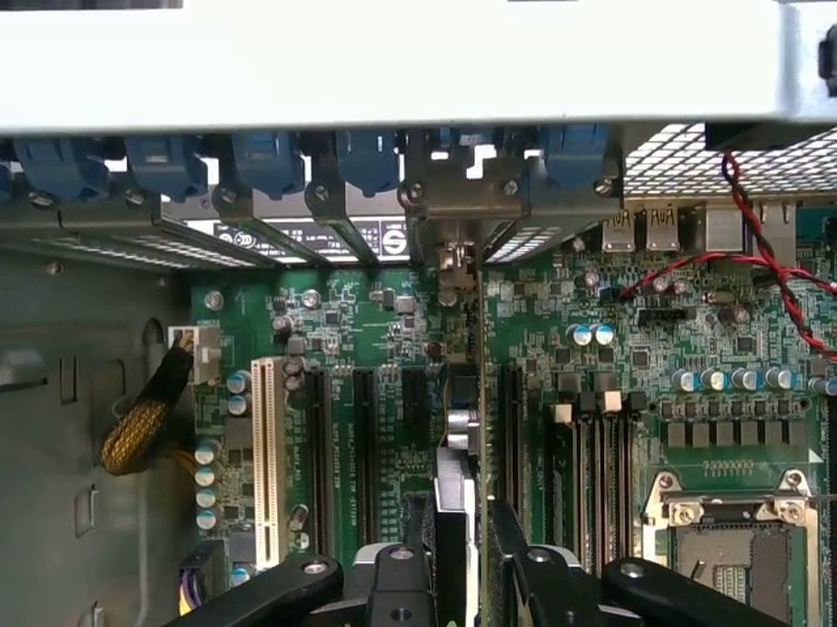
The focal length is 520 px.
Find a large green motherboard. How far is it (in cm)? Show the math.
Position in the image: (682, 466)
Endpoints: (199, 437), (827, 440)
Span in the image = sqrt((827 - 199)^2 + (440 - 437)^2) = 628 px
True span: about 27.2 cm
Depth = focal length * true span / span in the image = 520 * 27.2 / 628 = 22.5 cm
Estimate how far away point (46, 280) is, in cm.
14.5
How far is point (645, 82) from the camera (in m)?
0.070
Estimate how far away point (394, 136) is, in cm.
10.2
